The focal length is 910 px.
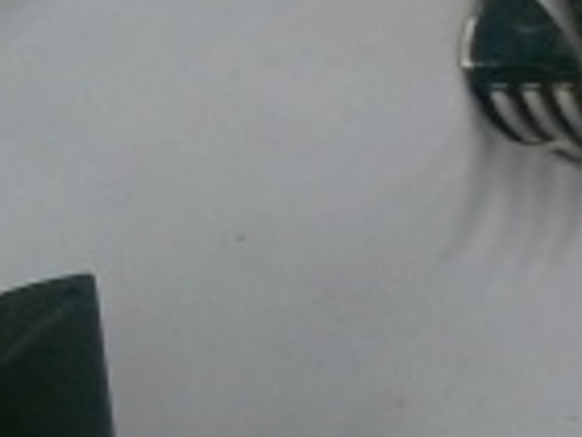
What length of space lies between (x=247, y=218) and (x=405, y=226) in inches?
1.06

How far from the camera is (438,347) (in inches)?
5.57

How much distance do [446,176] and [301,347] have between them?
0.04 metres

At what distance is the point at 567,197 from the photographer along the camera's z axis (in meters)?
0.16

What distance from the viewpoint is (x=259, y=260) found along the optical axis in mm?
153

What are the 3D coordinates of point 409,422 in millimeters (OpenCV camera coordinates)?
(18, 31, 134)

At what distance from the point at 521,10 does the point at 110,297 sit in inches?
3.98

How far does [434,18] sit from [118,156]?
0.07m

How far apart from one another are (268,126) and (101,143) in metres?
0.03

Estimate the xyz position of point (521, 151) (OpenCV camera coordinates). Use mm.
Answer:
(43, -13, 166)

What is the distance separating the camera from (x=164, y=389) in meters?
0.14

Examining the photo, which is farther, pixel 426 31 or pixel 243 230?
pixel 426 31

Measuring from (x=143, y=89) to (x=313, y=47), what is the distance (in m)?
0.03

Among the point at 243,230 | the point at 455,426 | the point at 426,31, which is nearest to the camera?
the point at 455,426

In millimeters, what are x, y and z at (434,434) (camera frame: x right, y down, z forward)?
(21, 32, 132)

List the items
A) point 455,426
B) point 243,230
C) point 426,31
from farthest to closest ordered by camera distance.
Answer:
point 426,31 → point 243,230 → point 455,426

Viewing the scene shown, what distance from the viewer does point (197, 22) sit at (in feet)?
0.62

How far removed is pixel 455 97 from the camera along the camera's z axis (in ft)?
0.57

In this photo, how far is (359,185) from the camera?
162mm

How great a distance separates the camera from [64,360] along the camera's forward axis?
8.1 cm

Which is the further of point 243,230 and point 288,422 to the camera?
point 243,230

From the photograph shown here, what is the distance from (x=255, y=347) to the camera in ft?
0.47
